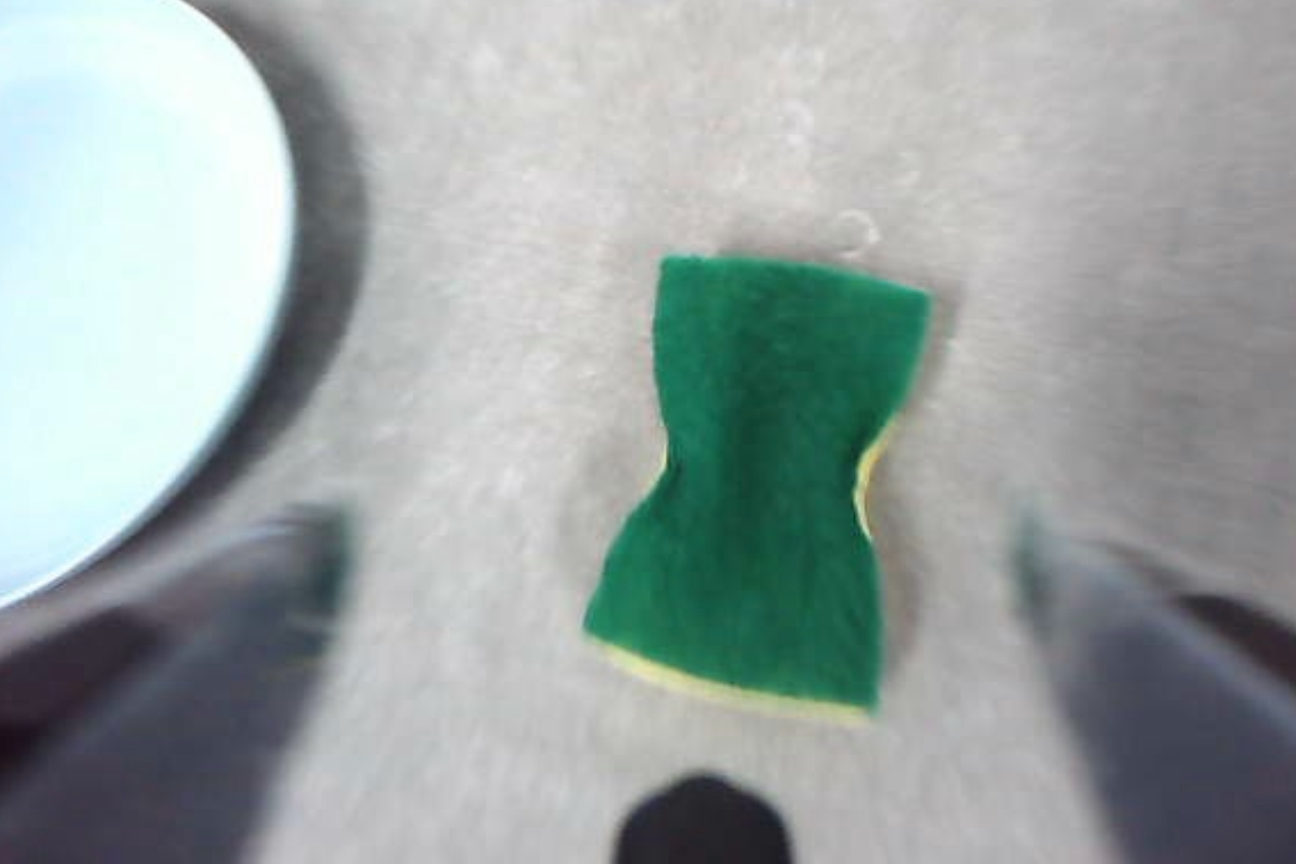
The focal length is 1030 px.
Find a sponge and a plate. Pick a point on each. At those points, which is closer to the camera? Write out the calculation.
Sponge: at (742, 589), depth ≈ 23.0 cm
Plate: at (117, 169), depth ≈ 31.9 cm
Comparison: 23.0 < 31.9
Closer to the camera: sponge
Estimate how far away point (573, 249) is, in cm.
29.9
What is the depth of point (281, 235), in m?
0.289
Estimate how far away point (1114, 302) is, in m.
0.274
